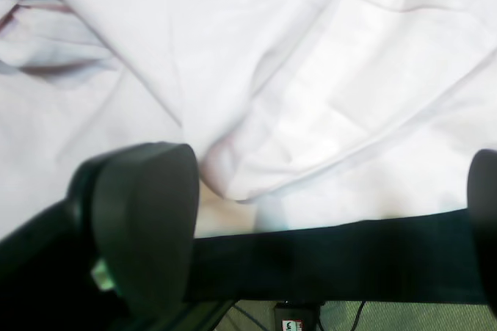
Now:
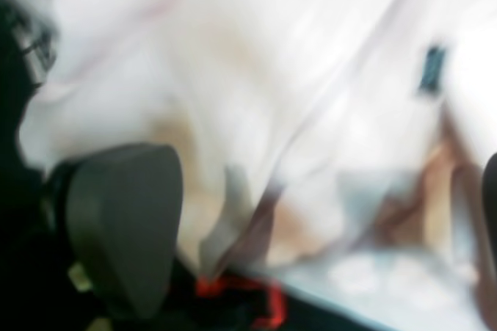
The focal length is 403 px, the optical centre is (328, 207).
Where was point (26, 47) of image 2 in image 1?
out of view
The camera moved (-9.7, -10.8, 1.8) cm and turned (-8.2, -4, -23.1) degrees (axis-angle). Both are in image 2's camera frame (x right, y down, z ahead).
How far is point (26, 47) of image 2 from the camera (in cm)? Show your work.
In image 1: out of view, so can't triangulate
Estimated depth ~ 23.4 cm
